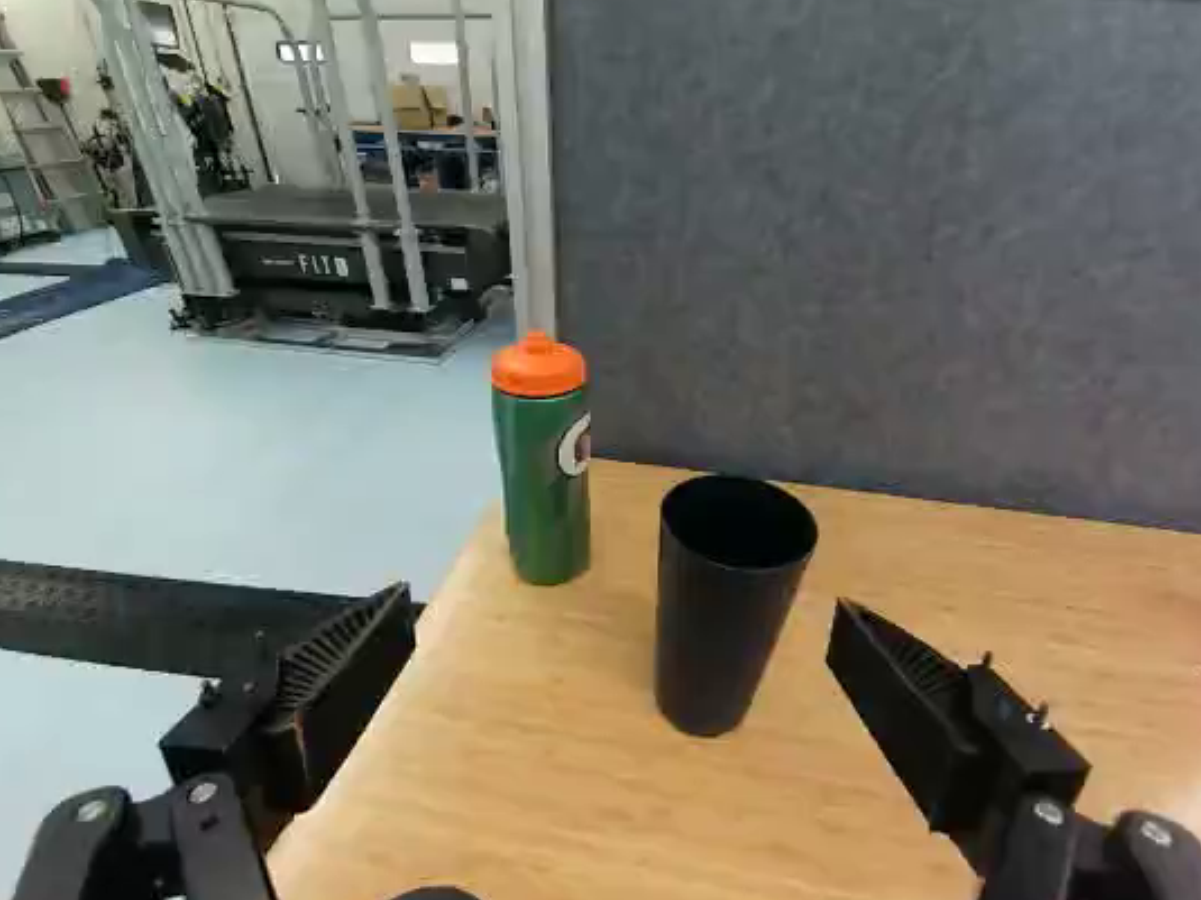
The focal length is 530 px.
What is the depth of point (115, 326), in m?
3.04
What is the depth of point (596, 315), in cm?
58.7
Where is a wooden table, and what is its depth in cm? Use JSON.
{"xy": [957, 622], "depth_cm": 46.3}
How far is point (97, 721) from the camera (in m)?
1.09
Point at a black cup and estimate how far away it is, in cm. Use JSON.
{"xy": [723, 622], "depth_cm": 29.7}
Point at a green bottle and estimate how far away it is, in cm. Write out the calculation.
Location: (546, 474)
Endpoints: (498, 460), (588, 455)
Size in the image = √((588 - 498)² + (460 - 455)²) = 90 px
True size ≈ 7.0 cm
Distance from the camera = focal length × true size / size in the image = 530 × 7.0 / 90 = 41.2 cm
